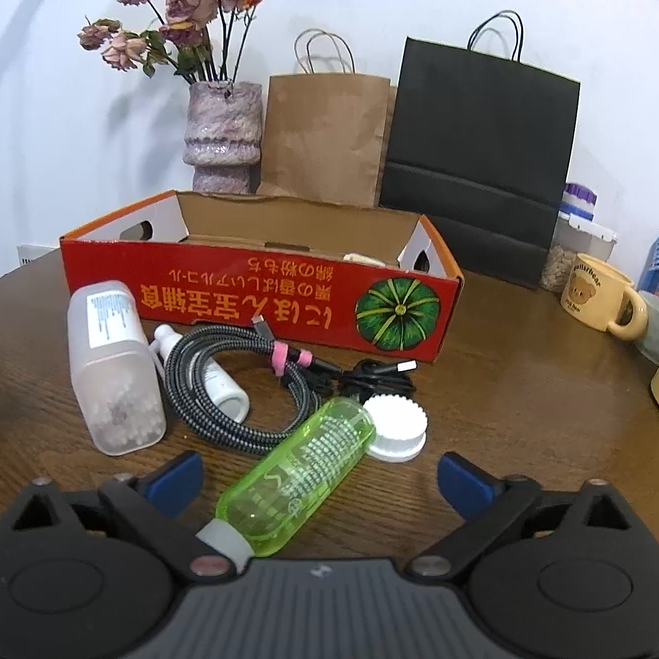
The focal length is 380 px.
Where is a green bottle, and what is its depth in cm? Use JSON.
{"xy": [266, 506], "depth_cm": 13.8}
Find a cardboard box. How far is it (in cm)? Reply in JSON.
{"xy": [195, 257], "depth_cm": 25.7}
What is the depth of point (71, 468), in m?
0.17
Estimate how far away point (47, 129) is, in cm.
69.5
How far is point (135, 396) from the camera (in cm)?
16.5
